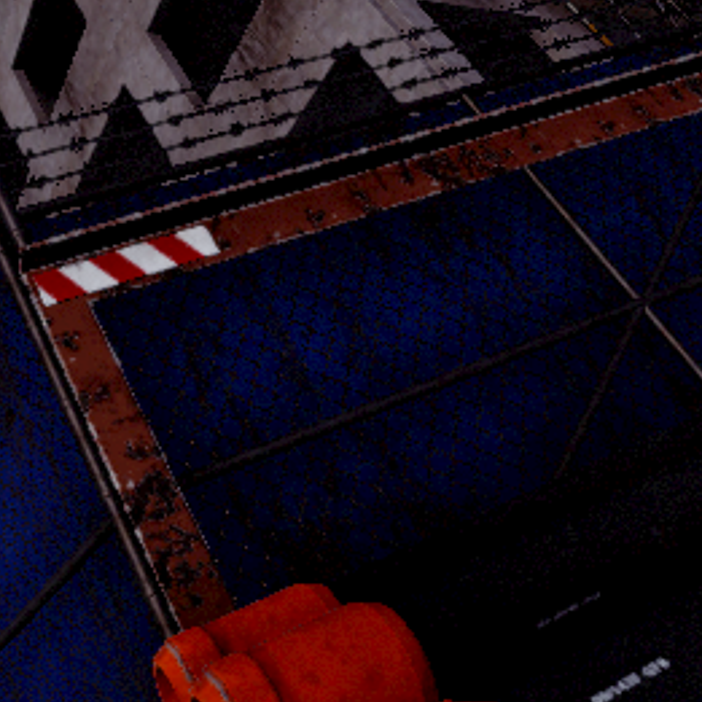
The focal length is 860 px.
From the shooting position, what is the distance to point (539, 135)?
10.8ft

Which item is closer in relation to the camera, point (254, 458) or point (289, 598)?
point (289, 598)

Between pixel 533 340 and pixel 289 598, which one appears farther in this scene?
pixel 533 340

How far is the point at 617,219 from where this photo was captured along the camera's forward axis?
3.72 metres

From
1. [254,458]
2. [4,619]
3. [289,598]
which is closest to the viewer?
[289,598]

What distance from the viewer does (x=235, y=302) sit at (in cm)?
299

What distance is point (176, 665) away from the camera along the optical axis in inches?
69.1

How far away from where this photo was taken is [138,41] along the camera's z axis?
1509 cm

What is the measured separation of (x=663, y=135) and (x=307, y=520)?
246 centimetres

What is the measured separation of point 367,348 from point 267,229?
58cm

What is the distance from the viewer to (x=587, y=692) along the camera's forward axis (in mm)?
971

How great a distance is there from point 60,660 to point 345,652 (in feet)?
5.37

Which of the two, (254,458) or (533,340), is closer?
(254,458)

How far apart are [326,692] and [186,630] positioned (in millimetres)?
424

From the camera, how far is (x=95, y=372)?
2.30 meters

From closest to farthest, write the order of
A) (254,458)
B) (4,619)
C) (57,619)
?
(254,458), (57,619), (4,619)

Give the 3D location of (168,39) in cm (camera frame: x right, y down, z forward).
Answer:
(-353, -596, 1599)

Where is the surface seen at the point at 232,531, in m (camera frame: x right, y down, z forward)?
(-0.37, 0.54, 2.56)

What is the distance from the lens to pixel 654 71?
3525mm

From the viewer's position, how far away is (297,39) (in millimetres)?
12467

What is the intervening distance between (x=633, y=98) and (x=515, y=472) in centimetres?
155

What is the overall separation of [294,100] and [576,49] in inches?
170

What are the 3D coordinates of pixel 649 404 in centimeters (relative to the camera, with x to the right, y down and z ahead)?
(97, 18, 327)
